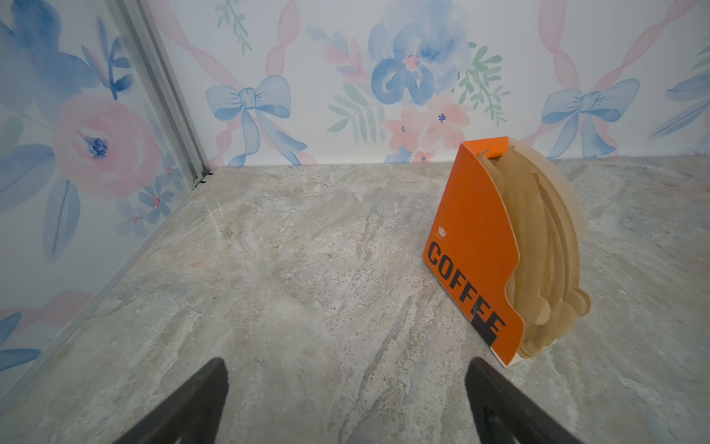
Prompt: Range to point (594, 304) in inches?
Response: Looks like 8.7 inches.

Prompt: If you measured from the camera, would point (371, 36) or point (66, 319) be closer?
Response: It looks like point (66, 319) is nearer.

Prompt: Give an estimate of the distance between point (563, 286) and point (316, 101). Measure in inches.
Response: Somewhere around 15.9 inches.

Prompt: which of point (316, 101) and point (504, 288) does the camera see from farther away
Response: Point (316, 101) is the farther one.

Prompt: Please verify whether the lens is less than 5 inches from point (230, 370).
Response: No

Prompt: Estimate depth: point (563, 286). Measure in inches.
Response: Somewhere near 7.1 inches.

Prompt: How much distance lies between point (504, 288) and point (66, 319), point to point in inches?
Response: About 17.1 inches, straight-line.

